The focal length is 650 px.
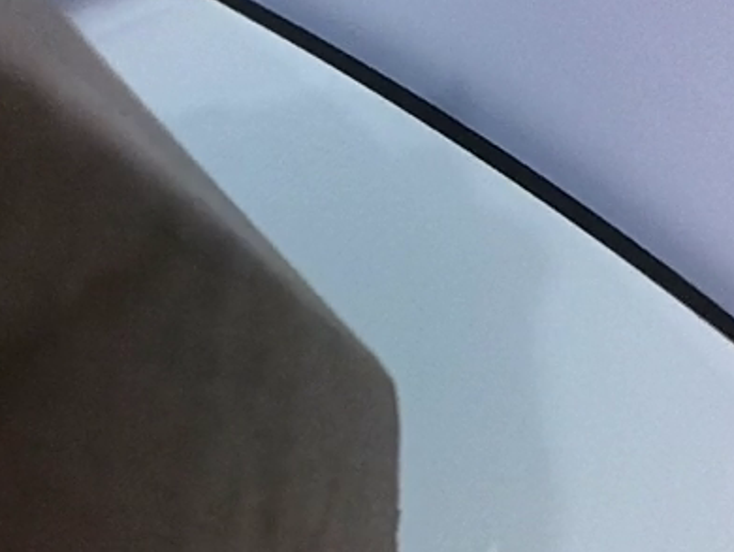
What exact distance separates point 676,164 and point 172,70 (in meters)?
0.339

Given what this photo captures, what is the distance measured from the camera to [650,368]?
1.147 feet

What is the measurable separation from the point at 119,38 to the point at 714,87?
0.404 m

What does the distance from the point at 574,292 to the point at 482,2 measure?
0.187 m

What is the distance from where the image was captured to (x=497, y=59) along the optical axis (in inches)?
15.55

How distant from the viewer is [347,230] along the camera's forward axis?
0.372 meters

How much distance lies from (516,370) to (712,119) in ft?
0.595

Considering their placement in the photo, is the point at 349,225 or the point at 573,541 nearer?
the point at 573,541

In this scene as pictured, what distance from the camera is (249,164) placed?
15.27 inches

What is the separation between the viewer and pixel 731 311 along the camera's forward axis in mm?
395

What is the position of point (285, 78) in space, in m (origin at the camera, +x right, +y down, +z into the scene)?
(-0.057, -0.137, 0.432)

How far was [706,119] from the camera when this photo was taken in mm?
324

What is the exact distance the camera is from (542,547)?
0.290m

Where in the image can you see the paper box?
(72,409)

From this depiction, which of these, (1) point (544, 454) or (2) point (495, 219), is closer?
(1) point (544, 454)

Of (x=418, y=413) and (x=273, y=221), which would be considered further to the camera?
(x=273, y=221)

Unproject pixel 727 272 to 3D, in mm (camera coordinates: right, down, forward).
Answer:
(236, -4, 378)

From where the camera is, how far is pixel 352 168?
1.300 ft
